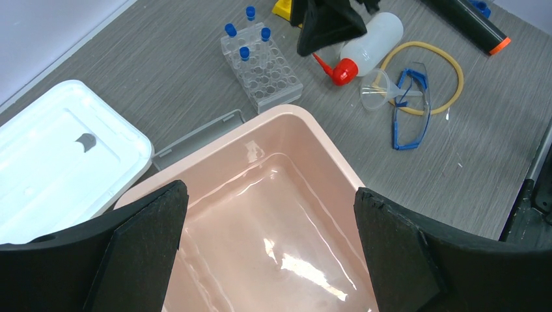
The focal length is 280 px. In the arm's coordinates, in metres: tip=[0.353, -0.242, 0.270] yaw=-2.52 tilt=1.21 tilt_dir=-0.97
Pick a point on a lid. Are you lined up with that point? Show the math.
Lid: pixel (75, 153)
Going straight down, the gripper lands at: (262, 230)
Offset right in the image ≈ -0.255 m
Offset up in the image ≈ 0.099 m
Image right, in the arm's axes = (cos(yaw), sin(yaw)) = (cos(-2.52), sin(-2.52)) = (-0.813, -0.582)
Image up, in the arm's axes = (-sin(yaw), cos(yaw)) = (0.582, -0.813)
Move = offset right × image right + offset up × image up = -0.255 × (-0.813, -0.582) + 0.099 × (0.582, -0.813) = (0.265, 0.068) m
Target = tip + move = (0.353, -0.242) + (0.265, 0.068) = (0.618, -0.174) m
Length of the move = √(0.265² + 0.068²) = 0.274 m
Lined up (within 0.02 m)? 0.274 ≥ 0.02, so no
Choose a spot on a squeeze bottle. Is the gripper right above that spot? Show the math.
Squeeze bottle: pixel (364, 51)
Going straight down, the gripper lands at: (262, 230)
Offset right in the image ≈ 0.154 m
Offset up in the image ≈ 0.263 m
Image right, in the arm's axes = (cos(yaw), sin(yaw)) = (cos(-2.52), sin(-2.52)) = (-0.813, -0.582)
Image up, in the arm's axes = (-sin(yaw), cos(yaw)) = (0.582, -0.813)
Move = offset right × image right + offset up × image up = 0.154 × (-0.813, -0.582) + 0.263 × (0.582, -0.813) = (0.028, -0.303) m
Target = tip + move = (0.353, -0.242) + (0.028, -0.303) = (0.381, -0.545) m
Length of the move = √(0.028² + (-0.303)²) = 0.304 m
Lined up (within 0.02 m)? 0.304 ≥ 0.02, so no
